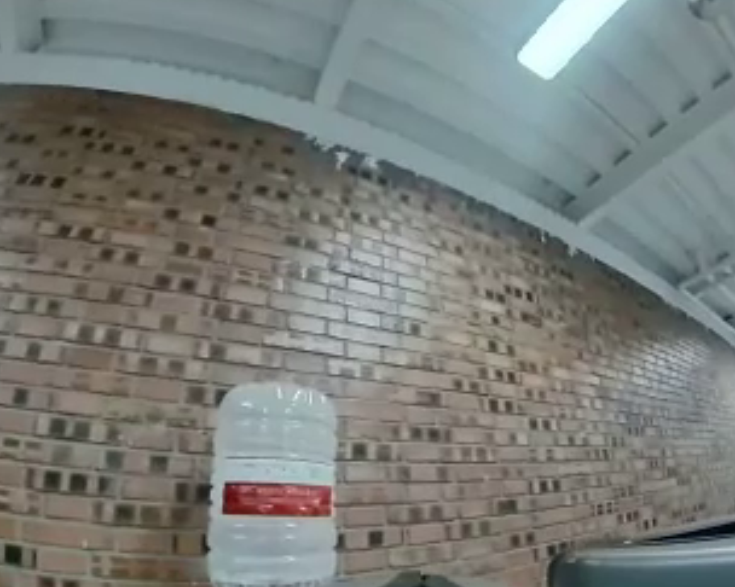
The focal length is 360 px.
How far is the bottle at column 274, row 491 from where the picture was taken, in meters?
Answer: about 0.548 meters
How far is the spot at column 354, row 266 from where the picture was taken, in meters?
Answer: about 1.257 meters
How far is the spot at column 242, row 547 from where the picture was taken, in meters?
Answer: about 0.499 meters
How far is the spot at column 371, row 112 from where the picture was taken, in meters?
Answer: about 1.826 meters
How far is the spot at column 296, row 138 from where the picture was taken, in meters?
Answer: about 1.483 meters
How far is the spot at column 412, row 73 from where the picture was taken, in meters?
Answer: about 1.705 meters
